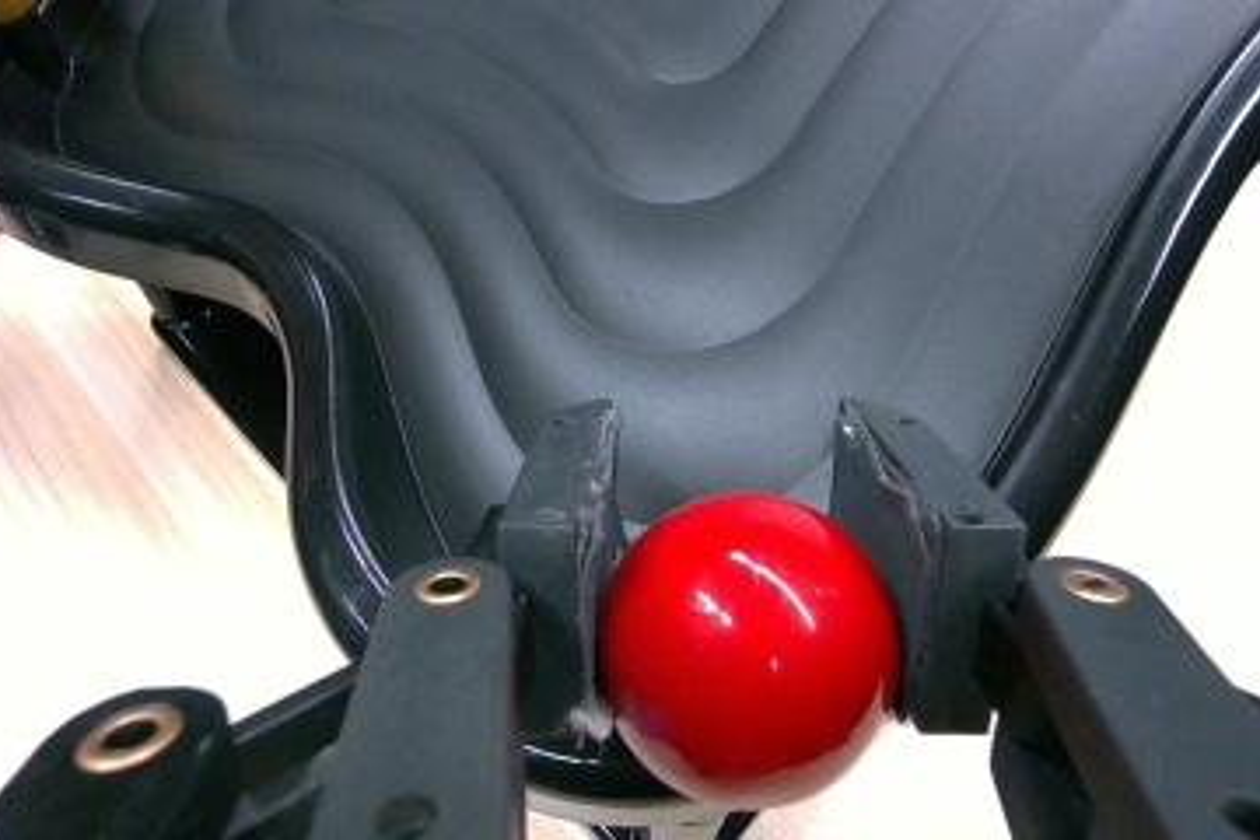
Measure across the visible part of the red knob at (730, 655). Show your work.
Physical span ≈ 3.0 cm
Edge pixels: (653, 740), (842, 534)
Span in the image = √((842 − 653)² + (740 − 534)²) = 280 px
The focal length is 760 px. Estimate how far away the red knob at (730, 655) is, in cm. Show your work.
Distance = focal length × physical span ÷ span in the image = 760 × 3.0 ÷ 280 = 8.1 cm
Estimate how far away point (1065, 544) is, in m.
0.254
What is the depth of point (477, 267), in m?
0.174
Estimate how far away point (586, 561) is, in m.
0.080
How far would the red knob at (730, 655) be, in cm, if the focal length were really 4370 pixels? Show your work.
Distance = focal length × physical span ÷ span in the image = 4370 × 3.0 ÷ 280 = 46.8 cm
